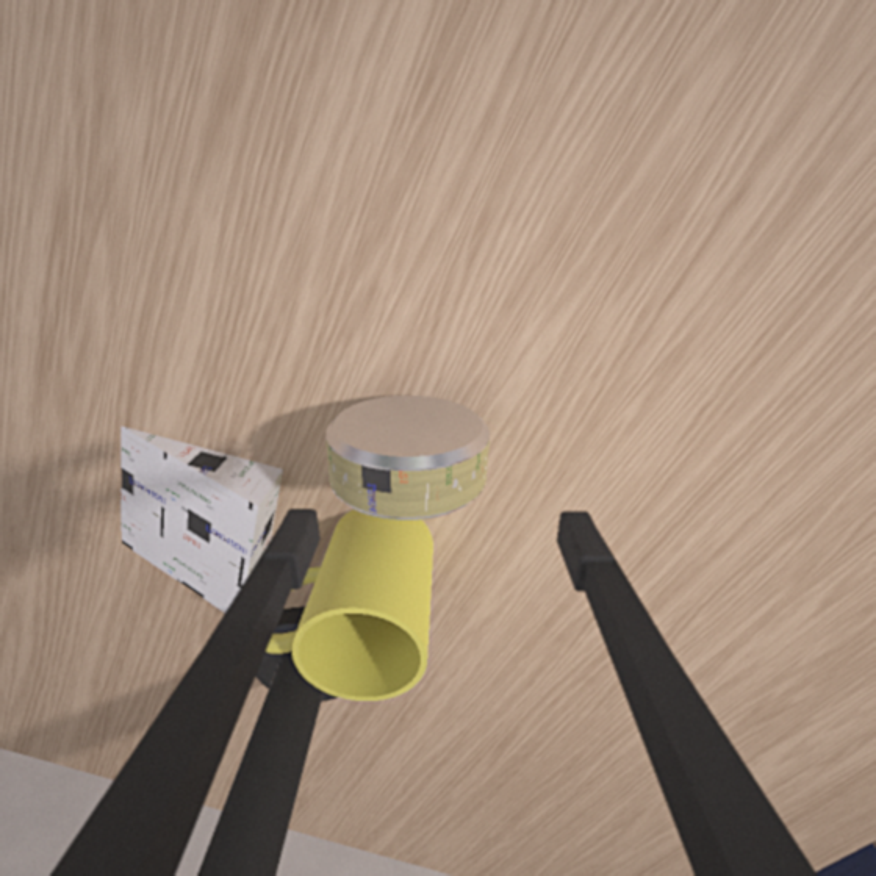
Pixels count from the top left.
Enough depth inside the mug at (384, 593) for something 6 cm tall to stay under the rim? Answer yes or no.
yes

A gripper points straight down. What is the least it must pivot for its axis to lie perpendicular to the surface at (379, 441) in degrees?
90 deg

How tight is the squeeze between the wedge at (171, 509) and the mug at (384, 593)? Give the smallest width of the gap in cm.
1 cm

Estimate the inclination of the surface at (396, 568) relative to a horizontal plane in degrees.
90 deg

